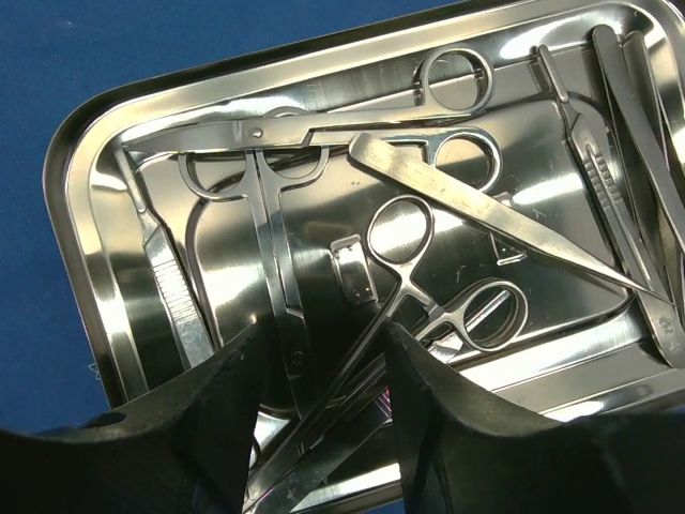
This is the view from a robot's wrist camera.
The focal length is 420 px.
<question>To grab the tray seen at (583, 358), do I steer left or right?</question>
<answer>right</answer>
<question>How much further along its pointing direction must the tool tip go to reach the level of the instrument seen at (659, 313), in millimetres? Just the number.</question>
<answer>10</answer>
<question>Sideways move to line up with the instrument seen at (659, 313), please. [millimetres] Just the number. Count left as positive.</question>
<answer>-129</answer>
